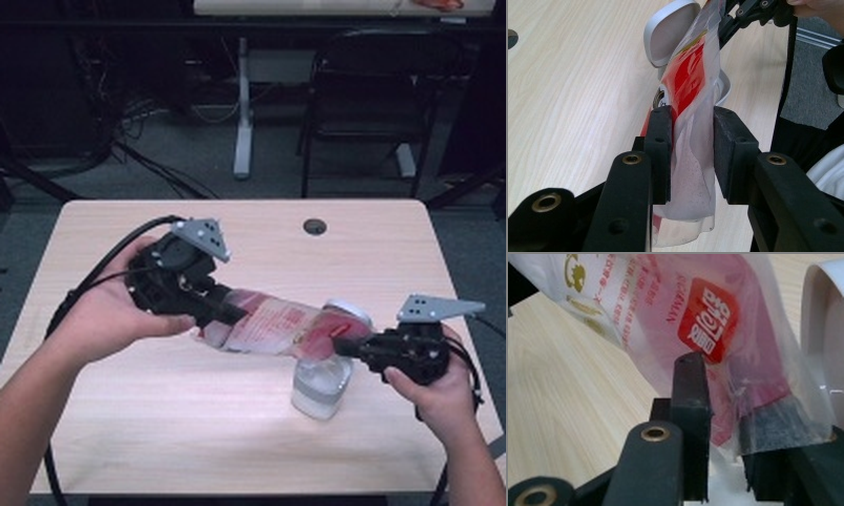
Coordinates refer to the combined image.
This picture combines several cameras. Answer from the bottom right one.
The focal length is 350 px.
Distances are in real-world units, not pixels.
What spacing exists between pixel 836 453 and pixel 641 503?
3.9cm

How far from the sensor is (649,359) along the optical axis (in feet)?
0.496

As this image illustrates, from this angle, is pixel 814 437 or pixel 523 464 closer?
pixel 814 437

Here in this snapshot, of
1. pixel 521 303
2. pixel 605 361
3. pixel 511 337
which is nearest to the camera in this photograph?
pixel 605 361

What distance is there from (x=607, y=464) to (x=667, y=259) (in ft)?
0.784

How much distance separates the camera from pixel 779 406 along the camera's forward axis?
0.241ft

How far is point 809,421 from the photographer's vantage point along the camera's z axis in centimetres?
7.1

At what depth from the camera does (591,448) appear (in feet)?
1.044

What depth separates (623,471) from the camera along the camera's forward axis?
62mm

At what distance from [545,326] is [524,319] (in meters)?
0.056

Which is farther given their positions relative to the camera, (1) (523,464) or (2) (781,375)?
(1) (523,464)

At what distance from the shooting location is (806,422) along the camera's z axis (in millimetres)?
71

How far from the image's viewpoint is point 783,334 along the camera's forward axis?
72 mm

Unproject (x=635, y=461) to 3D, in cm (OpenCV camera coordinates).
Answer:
(-0.7, 1.5, 6.5)

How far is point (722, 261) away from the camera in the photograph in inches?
3.20

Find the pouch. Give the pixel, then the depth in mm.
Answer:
(672,311), 112 mm

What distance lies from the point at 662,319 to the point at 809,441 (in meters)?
0.071

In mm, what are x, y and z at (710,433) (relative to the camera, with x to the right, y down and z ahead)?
(8, 12, 79)
